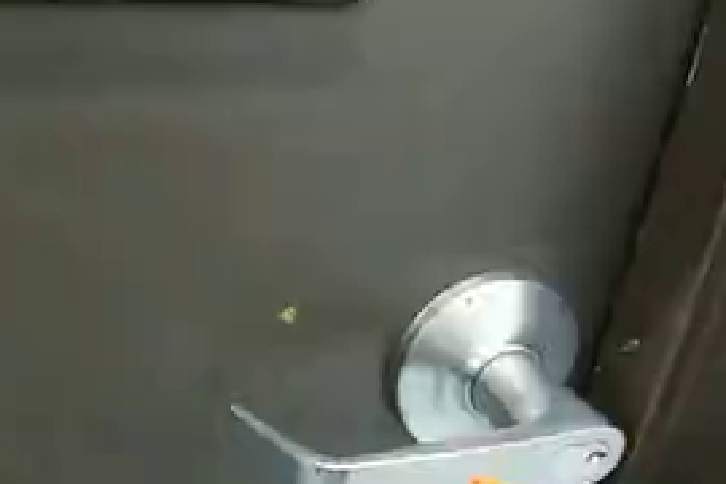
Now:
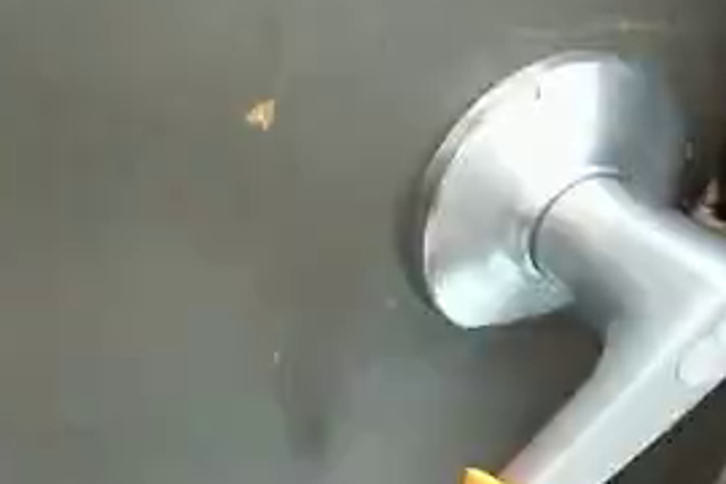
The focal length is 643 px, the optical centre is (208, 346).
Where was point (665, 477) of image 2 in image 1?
out of view
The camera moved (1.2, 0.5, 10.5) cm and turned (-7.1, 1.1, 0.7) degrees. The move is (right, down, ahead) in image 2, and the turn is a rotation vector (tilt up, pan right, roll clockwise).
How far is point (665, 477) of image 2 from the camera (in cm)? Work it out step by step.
Match in image 1: out of view, so can't triangulate
Depth by eye ≈ 23.4 cm
